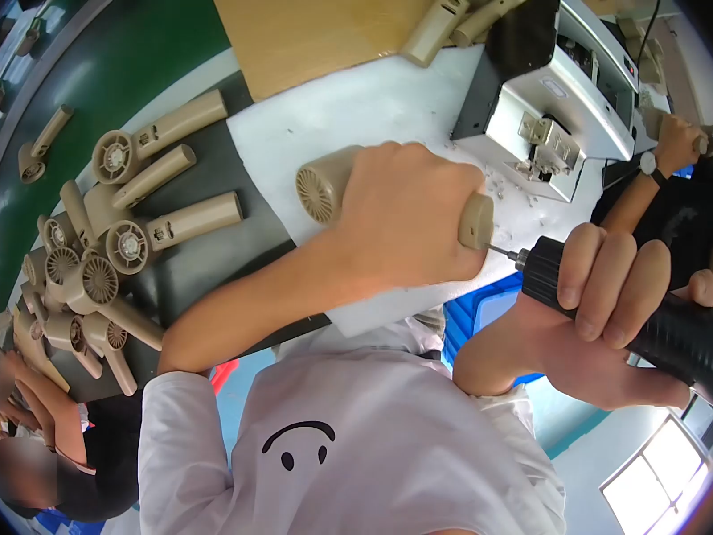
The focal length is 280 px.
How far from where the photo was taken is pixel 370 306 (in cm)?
30.0

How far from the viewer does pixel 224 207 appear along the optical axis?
25.3cm

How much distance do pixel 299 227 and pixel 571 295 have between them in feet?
0.771

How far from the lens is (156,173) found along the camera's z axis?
21.0 cm

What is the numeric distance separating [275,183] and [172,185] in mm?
124

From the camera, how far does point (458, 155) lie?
257 mm

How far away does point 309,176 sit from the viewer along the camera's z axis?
0.205 metres

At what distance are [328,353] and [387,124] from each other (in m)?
0.313

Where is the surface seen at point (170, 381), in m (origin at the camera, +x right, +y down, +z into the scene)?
(-0.169, 0.106, 0.194)

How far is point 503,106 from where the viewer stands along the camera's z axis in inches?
6.96

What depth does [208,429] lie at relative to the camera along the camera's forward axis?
0.181 metres

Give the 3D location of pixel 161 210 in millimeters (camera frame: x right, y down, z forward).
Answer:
(-218, -64, 248)

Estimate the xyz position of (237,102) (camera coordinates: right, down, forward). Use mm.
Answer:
(-116, -165, 219)

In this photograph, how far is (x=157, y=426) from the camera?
16.1 cm

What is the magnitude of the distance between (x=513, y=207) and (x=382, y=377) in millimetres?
252

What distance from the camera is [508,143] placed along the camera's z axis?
18.9 cm
